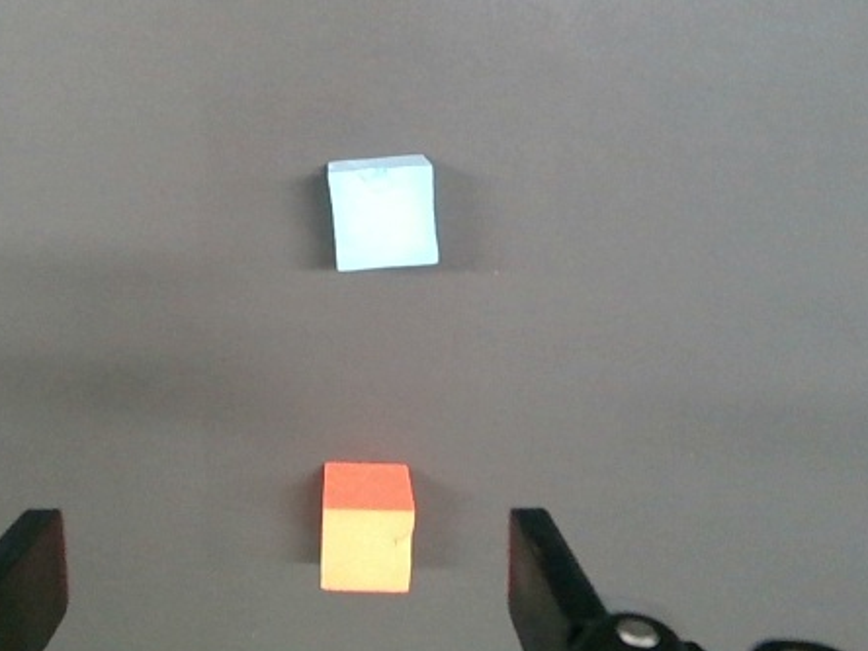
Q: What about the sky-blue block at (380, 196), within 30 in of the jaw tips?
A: Yes
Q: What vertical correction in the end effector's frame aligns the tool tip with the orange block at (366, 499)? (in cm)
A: 13.6 cm down
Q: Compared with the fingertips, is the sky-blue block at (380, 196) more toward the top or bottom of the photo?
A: Top
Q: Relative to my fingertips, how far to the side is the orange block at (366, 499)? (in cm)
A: 4.4 cm to the right
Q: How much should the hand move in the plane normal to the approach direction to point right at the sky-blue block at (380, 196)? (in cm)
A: 4.8 cm to the right and 6.9 cm up
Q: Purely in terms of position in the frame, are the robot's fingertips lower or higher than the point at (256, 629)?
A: Higher
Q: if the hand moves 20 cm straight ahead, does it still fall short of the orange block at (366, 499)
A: Yes
